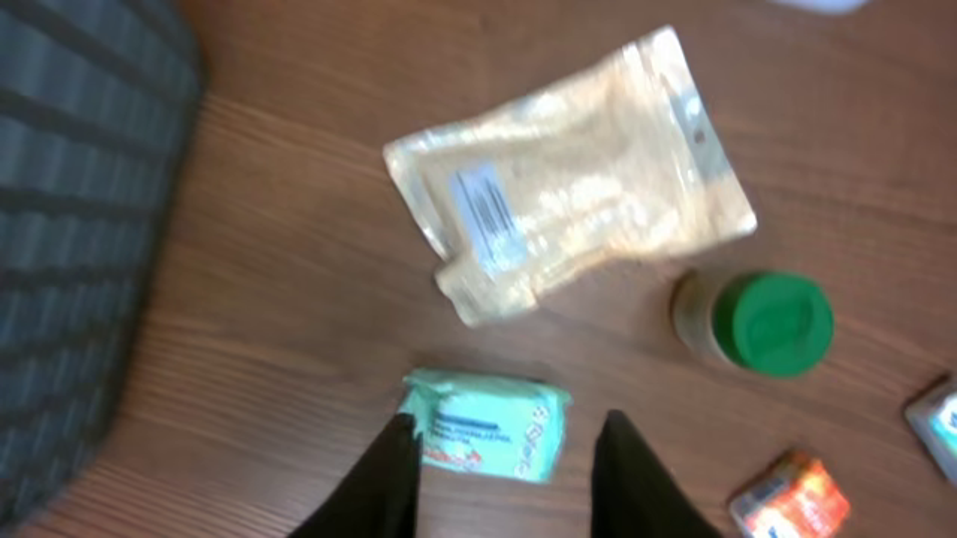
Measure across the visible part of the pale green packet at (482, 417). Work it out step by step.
Real size ≈ 6.9 cm
Edge pixels: (475, 472), (489, 376)
Apparent size = sqrt((489 - 475)^2 + (472 - 376)^2) = 97 px
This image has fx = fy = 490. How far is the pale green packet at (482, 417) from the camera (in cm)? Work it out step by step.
Distance from the camera = focal length * real size / apparent size = 490 * 6.9 / 97 = 34.9 cm
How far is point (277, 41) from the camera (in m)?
0.356
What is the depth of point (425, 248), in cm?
36.5
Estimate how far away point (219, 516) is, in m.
0.359
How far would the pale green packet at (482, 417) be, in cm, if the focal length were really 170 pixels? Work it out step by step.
Distance from the camera = focal length * real size / apparent size = 170 * 6.9 / 97 = 12.1 cm
